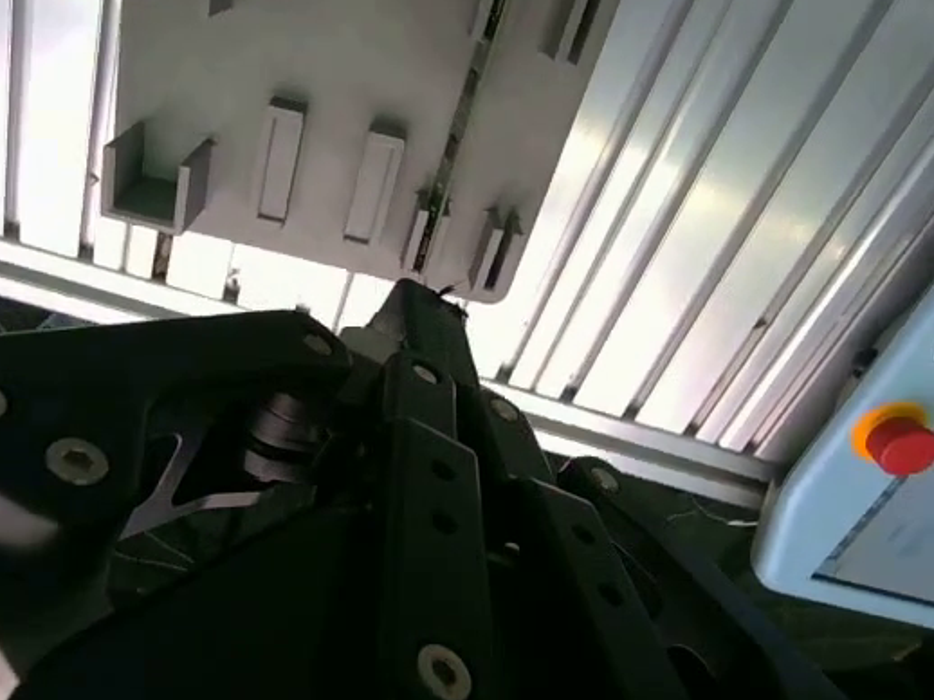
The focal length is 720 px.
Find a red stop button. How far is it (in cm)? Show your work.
Location: (902, 446)
Edges: (881, 422), (927, 468)
Span in pixels = √((927 − 881)² + (468 − 422)²) = 65 px
Physical span ≈ 3.1 cm
Depth = focal length × physical span ÷ span in pixels = 720 × 3.1 ÷ 65 = 34.3 cm
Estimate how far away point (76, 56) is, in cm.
32.9
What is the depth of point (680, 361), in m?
0.398
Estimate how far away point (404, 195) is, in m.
0.348
